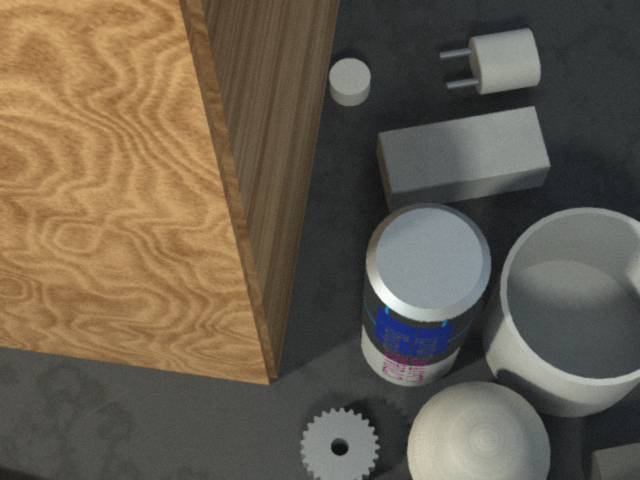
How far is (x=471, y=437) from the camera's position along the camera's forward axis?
1.794ft

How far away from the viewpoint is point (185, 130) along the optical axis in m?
0.328

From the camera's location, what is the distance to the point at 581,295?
2.082ft

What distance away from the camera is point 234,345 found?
21.80 inches

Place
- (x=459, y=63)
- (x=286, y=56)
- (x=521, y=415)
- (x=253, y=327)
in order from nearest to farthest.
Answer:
(x=286, y=56), (x=253, y=327), (x=521, y=415), (x=459, y=63)

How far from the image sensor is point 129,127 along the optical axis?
13.07 inches

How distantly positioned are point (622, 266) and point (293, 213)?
173 millimetres

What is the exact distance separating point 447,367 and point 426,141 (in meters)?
0.121

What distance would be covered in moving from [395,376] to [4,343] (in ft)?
0.669

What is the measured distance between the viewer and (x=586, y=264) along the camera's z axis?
0.640 meters

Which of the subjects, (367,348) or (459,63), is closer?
(367,348)

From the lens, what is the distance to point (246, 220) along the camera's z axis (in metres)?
0.405

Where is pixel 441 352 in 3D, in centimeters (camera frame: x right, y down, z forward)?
(5.7, 5.2, 55.8)

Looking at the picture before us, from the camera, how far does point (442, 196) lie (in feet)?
2.118

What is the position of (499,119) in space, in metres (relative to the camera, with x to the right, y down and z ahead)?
(0.096, -0.064, 0.641)

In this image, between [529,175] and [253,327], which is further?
[529,175]

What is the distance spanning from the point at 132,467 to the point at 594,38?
35.2 cm
